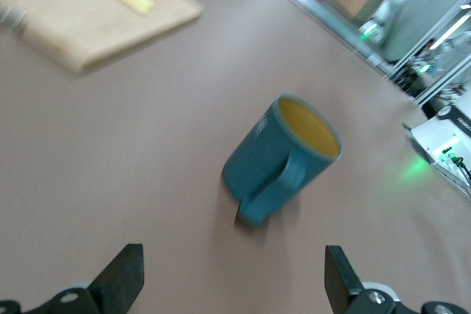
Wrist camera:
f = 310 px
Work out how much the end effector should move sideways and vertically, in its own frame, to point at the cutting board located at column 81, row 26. left by 171 mm; up by 162 mm
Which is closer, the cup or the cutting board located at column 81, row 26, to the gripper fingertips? the cup
